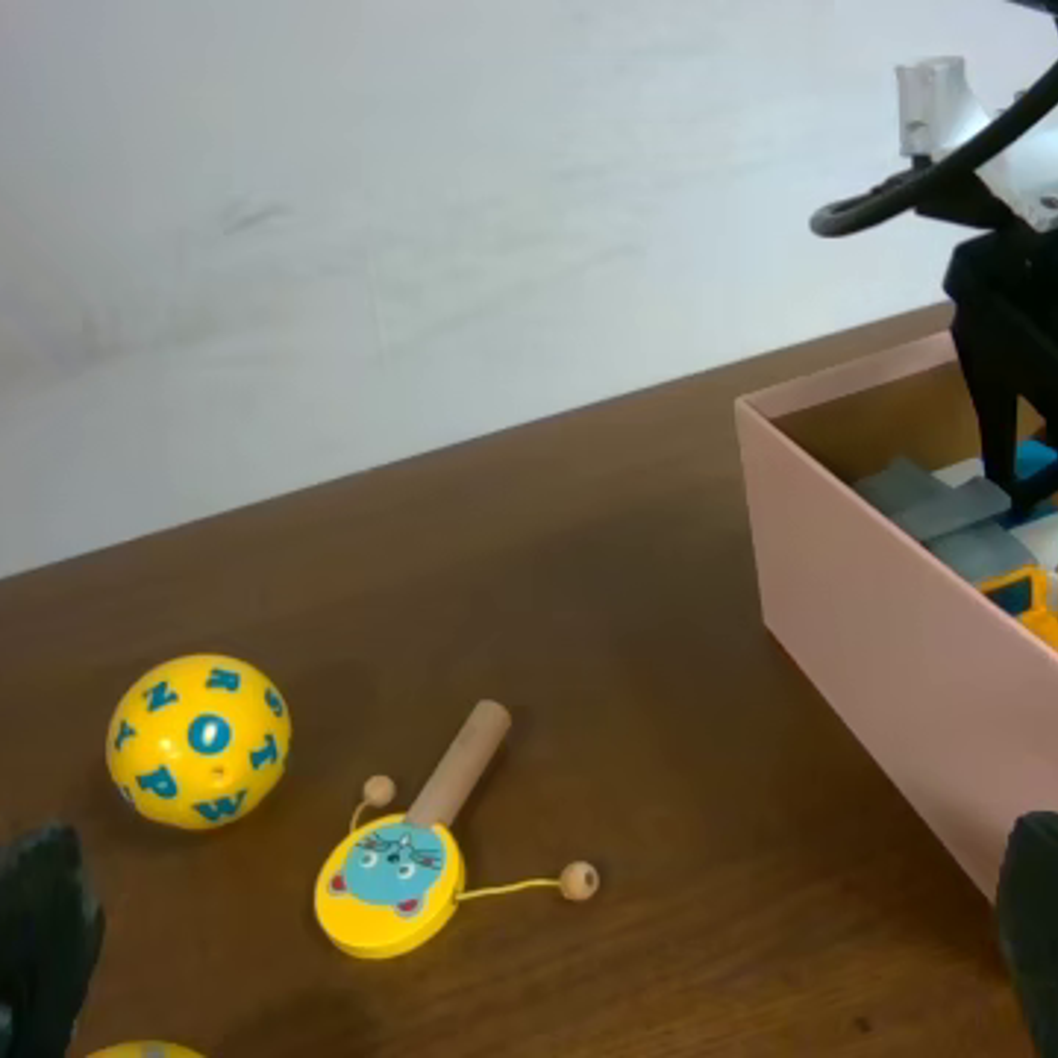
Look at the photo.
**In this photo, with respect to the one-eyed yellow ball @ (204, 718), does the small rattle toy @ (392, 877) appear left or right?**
right

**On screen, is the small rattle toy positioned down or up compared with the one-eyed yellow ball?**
down

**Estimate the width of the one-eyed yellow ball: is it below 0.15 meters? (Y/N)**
Y

